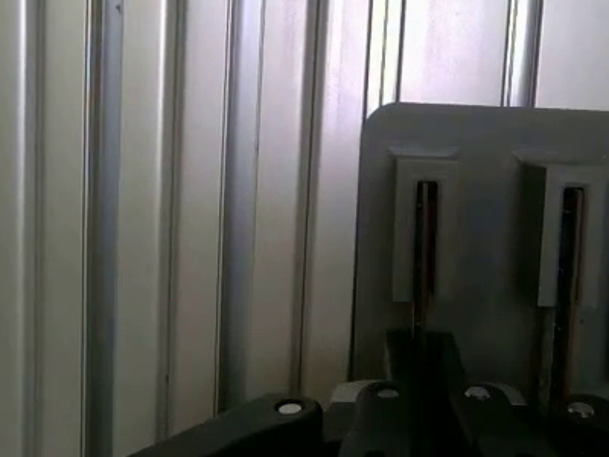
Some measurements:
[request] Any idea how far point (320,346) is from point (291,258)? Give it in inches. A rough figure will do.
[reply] 1 inch
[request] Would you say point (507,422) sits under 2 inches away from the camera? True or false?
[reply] False
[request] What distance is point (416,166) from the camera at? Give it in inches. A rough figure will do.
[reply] 6 inches
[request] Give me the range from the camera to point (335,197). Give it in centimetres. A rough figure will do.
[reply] 17 centimetres
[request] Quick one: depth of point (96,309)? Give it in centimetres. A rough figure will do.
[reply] 19 centimetres
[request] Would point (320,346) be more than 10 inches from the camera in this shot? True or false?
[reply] False
